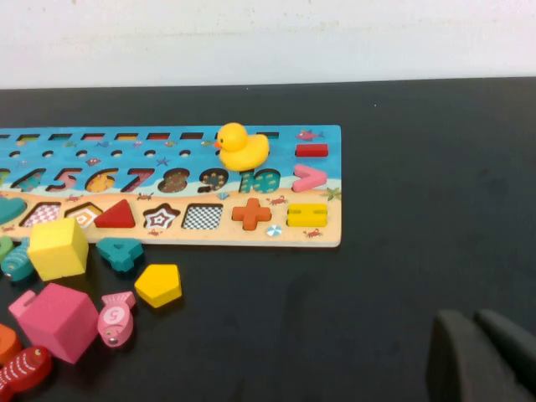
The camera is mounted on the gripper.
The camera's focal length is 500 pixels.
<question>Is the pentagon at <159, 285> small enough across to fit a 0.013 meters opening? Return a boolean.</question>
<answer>False</answer>
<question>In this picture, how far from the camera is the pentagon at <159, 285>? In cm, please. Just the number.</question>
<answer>34.6</answer>
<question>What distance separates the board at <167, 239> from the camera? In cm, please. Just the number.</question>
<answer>39.4</answer>
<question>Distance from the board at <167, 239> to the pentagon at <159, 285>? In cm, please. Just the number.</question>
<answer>5.6</answer>
